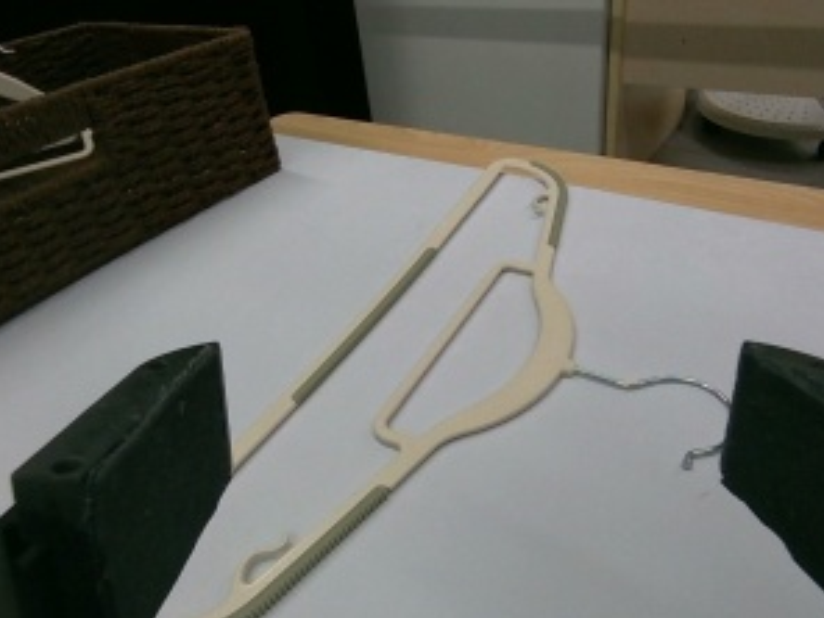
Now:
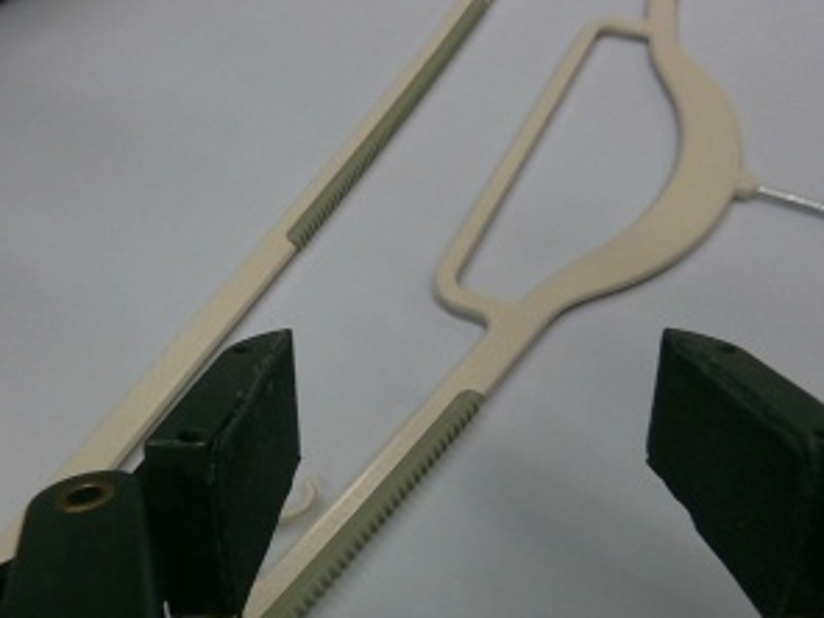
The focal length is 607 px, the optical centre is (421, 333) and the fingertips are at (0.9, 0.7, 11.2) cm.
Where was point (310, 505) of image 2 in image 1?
[284, 546]
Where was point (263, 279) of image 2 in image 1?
[272, 424]
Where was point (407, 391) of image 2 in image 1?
[347, 487]
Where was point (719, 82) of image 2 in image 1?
[571, 301]
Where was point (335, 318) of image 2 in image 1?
[313, 448]
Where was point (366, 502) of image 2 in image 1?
[309, 548]
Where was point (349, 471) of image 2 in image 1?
[307, 529]
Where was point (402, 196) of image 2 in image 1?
[364, 373]
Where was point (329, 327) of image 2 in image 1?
[308, 451]
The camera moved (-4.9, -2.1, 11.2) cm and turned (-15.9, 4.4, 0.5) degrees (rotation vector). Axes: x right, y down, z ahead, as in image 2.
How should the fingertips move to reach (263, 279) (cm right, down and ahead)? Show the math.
In image 1: (272, 424)
Lens distortion: small
Without the rotation = (272, 424) rotated by (15.9, -4.4, -0.5) degrees = (222, 256)
Disparity in x = 222 - 263 = -41 px
Pixels from centre = 222 - 421 = -199 px
Depth = (focal length * move right - pixels from centre * move ahead) / disparity = (607 * (-4.9) - (-199) * 11.2) / (-41) = (-2974.3 - (-2228.8)) / (-41) = -745.5 / (-41) = 18.2 cm
Right of the camera = (x - centre x) * depth / focal length = (263 - 421) * 18.2 / 607 = -4.7 cm
Down from the camera = (y - centre y) * depth / focal length = (279 - 333) * 18.2 / 607 = -1.6 cm
From the fingertips = (right, down, depth) - fingertips = (-4.7, -1.6, 18.2) - (0.9, 0.7, 11.2) = (-5.6, -2.3, 7.0) cm
If I closed now, would that point be between the fingertips? no
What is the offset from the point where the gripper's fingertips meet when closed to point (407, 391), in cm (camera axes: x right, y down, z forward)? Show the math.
In image 1: (347, 487)
Lens distortion: small
Without the rotation = (347, 487) rotated by (15.9, -4.4, -0.5) degrees = (302, 317)
Disparity in x = 302 - 407 = -105 px
Pixels from centre = 302 - 421 = -119 px
Depth = (focal length * move right - pixels from centre * move ahead) / disparity = (607 * (-4.9) - (-119) * 11.2) / (-105) = (-2974.3 - (-1332.8)) / (-105) = -1641.5 / (-105) = 15.6 cm
Right of the camera = (x - centre x) * depth / focal length = (407 - 421) * 15.6 / 607 = -0.4 cm
Down from the camera = (y - centre y) * depth / focal length = (391 - 333) * 15.6 / 607 = 1.5 cm
From the fingertips = (right, down, depth) - fingertips = (-0.4, 1.5, 15.6) - (0.9, 0.7, 11.2) = (-1.3, 0.8, 4.4) cm
If I closed now, would that point be between the fingertips? no
